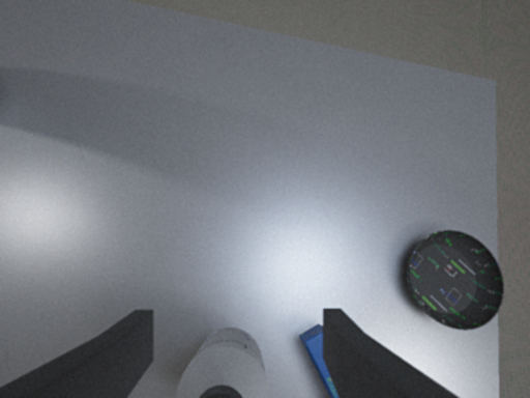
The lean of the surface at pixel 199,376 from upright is 33°.
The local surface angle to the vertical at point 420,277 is 90°.
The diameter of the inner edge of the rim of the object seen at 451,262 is 9.0 centimetres.
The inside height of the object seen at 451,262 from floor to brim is 2.0 centimetres.
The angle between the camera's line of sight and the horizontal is 74°.
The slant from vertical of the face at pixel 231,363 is 33°.
